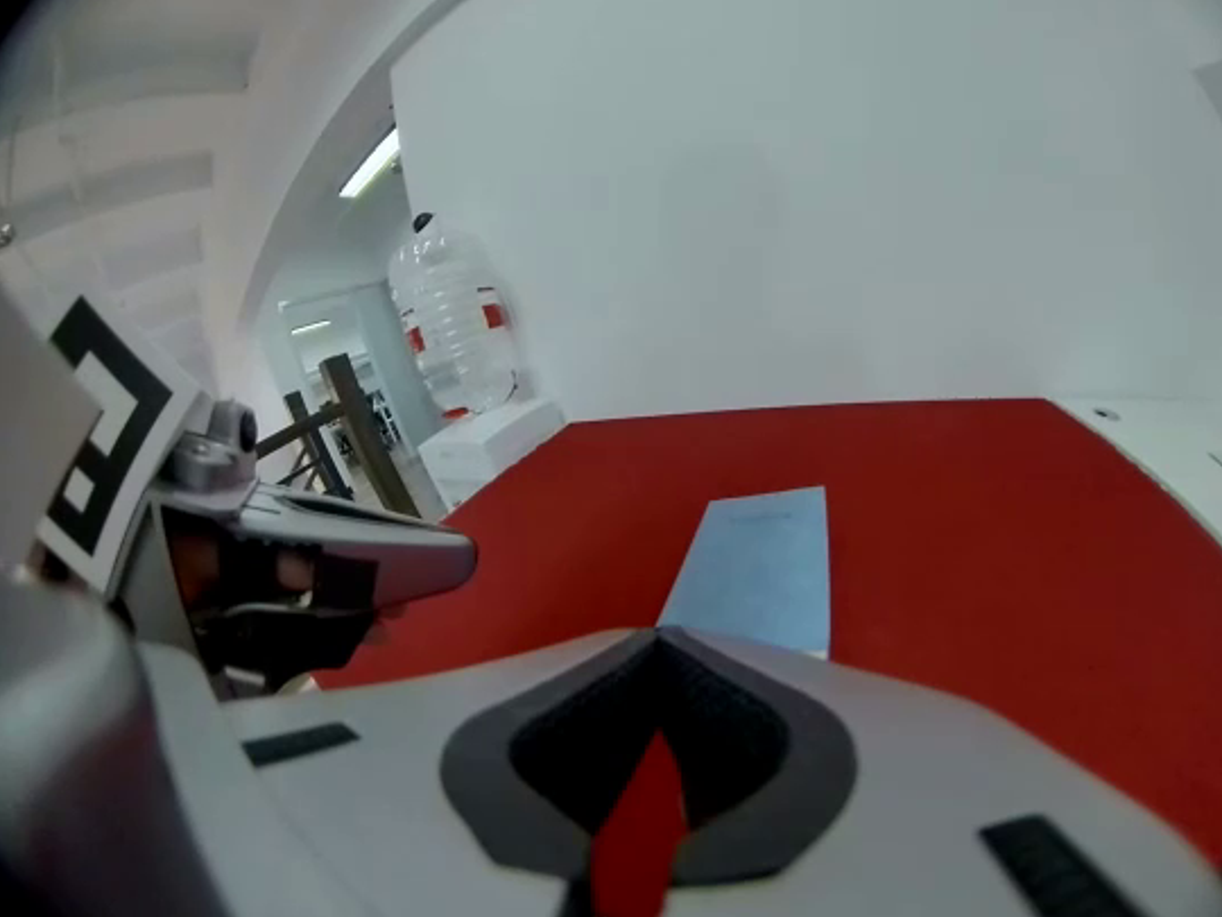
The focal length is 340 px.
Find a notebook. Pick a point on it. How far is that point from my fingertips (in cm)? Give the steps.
Where the fingertips would meet: at (629, 621), depth ≈ 10.7 cm
Notebook: at (759, 562), depth ≈ 33.4 cm
Ahead = object depth − fingertip depth = 33.4 − 10.7 = 22.7 cm
Right of the fingertips ≈ 11.9 cm
Down from the fingertips ≈ 5.1 cm
Total distance = √(ahead² + right² + down²) = √(22.7² + 11.9² + 5.1²) = 26.1 cm
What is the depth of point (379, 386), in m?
4.013
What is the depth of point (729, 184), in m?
0.553
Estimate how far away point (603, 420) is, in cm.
92.1
